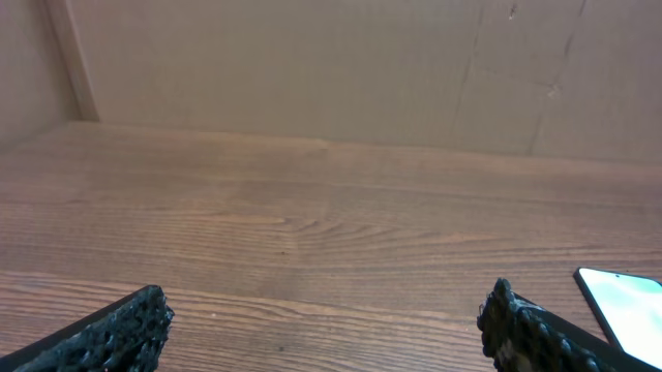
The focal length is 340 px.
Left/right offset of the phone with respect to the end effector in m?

0.275 m to the right.

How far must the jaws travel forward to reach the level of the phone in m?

About 0.166 m.

